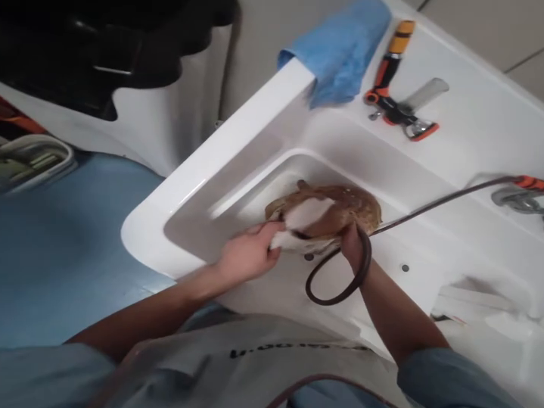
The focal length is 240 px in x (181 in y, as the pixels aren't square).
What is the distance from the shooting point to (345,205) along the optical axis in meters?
0.451

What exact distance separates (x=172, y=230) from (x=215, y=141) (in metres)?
0.358

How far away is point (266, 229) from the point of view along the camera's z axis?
0.360m

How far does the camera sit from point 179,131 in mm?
973

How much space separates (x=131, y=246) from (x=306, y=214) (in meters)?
0.284

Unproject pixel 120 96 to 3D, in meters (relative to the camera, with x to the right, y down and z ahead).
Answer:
(-0.400, -0.380, 0.656)

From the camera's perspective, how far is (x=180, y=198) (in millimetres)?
399

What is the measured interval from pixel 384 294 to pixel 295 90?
0.468m

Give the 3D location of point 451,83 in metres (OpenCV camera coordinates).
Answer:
(0.357, -0.317, 0.449)

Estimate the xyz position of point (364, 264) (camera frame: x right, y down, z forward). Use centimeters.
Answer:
(16.9, 14.7, 42.2)

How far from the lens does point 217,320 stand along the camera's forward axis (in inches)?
13.01

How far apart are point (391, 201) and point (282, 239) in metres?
0.532

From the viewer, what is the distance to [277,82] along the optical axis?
37.7 cm

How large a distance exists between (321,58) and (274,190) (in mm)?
506

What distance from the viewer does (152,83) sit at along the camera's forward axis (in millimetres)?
615

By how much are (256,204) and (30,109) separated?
1.013 metres

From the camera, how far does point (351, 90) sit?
451mm

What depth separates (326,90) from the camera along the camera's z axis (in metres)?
0.431
